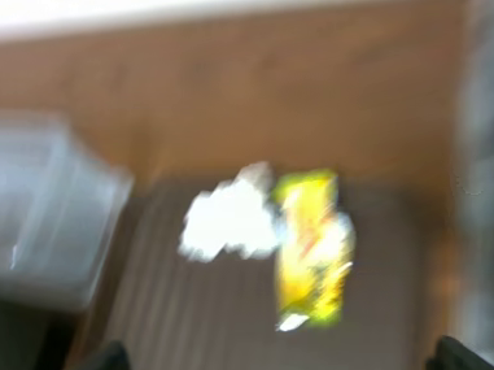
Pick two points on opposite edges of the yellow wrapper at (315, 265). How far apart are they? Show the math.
Real span ≈ 13.3 cm
Edge pixels: (312, 172), (317, 325)
Span in the image = sqrt((317 - 312)^2 + (325 - 172)^2) = 153 px
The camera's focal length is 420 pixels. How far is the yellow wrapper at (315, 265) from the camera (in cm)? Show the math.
Depth = focal length * real span / span in the image = 420 * 13.3 / 153 = 36.5 cm
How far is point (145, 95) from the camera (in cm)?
51.6
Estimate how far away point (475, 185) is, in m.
0.356
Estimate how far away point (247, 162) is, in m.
0.437
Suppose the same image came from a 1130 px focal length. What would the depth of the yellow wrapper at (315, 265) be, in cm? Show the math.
Depth = focal length * real span / span in the image = 1130 * 13.3 / 153 = 98.2 cm
